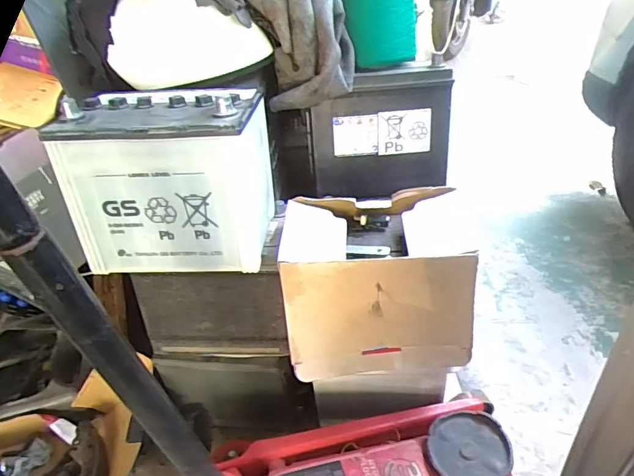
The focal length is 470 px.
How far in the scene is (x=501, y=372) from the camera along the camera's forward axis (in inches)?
36.13

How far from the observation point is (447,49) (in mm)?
2254

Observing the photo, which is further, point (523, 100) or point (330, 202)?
point (523, 100)

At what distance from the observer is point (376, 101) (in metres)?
0.731

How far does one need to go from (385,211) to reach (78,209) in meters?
0.395

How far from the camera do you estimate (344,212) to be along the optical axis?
0.662 metres

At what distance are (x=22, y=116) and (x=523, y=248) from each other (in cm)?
124.2

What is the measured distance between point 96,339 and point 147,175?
228 millimetres

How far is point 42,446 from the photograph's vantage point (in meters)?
0.799

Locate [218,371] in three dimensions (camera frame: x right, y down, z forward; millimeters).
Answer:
(-161, 219, 768)

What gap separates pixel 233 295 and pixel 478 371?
53.1 cm

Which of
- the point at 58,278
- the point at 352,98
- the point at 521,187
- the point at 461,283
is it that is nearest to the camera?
the point at 58,278

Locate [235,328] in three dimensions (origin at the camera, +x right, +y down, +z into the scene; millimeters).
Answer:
(-120, 134, 695)

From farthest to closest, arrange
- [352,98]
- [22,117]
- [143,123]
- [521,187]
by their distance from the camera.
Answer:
[521,187]
[22,117]
[352,98]
[143,123]

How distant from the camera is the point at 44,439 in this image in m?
0.808

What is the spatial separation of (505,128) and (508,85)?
0.424 metres

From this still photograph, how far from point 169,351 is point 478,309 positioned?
659mm

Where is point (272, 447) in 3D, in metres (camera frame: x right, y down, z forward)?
(-0.063, 0.299, 0.670)

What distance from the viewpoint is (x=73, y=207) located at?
1.884ft

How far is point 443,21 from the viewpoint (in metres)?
2.200

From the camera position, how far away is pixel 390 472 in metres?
0.663

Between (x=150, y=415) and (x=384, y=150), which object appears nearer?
(x=150, y=415)

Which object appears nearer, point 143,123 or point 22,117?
point 143,123
